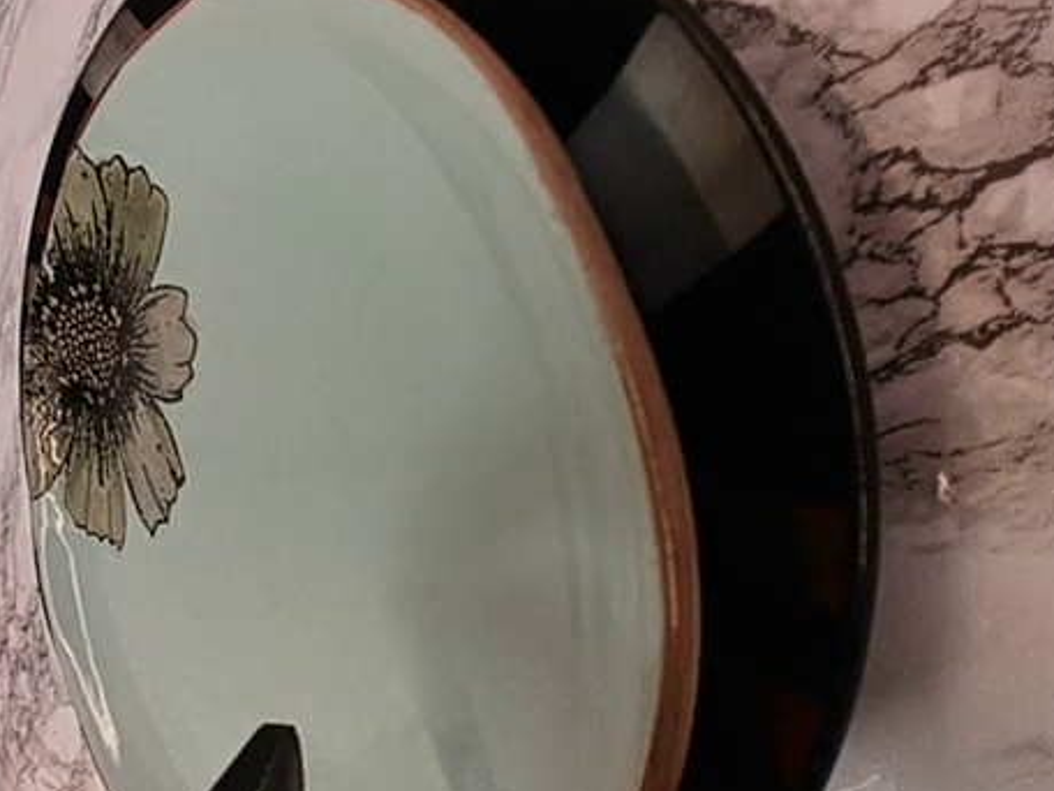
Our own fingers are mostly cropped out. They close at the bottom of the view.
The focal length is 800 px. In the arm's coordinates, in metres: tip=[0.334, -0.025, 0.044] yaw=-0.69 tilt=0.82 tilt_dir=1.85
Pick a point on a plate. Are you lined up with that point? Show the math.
Plate: pixel (354, 454)
Going straight down, the gripper lands at: (527, 711)
Gap right in the image ~ -0.039 m
Gap up in the image ~ 0.034 m
Image right, in the arm's axes = (cos(yaw), sin(yaw)) = (cos(-0.69), sin(-0.69)) = (0.771, -0.637)
Image up, in the arm's axes = (-sin(yaw), cos(yaw)) = (0.637, 0.771)
Move = gap right * image right + gap up * image up = -0.039 * (0.771, -0.637) + 0.034 * (0.637, 0.771) = (-0.008, 0.051) m
New position = tip + move = (0.334, -0.025) + (-0.008, 0.051) = (0.326, 0.026) m
Distance to move = sqrt((-0.008)**2 + 0.051**2) = 0.052 m
Lined up (within 0.02 m)? 0.052 >= 0.02, so no
